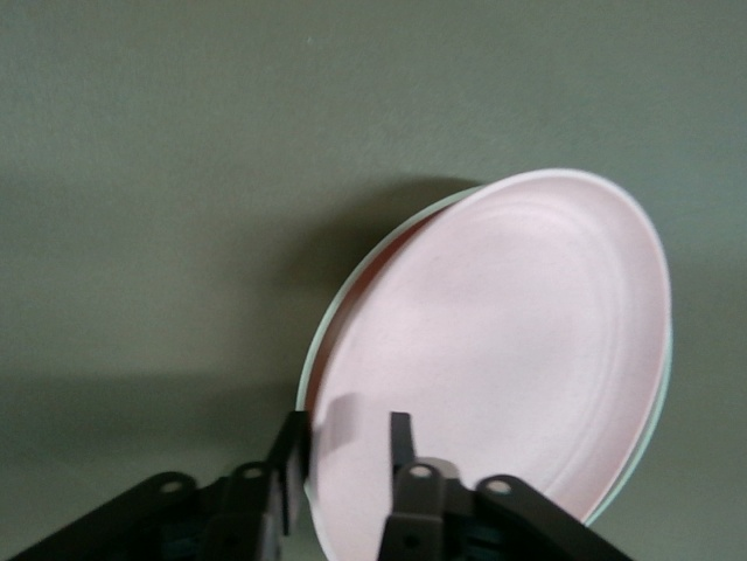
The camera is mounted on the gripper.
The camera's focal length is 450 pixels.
Is the pale pink plate at (507, 320) rightward of where the gripper currently is?
Yes.
Along the tool's pointing axis, how far past the tip is the pale pink plate at (507, 320)? No need to be exact. Write numbers in words.
Five centimetres.
From the gripper's perspective, how far above or below its aim is the pale pink plate at (507, 320)? No need to be exact. Write numbers in words.
Four centimetres up.
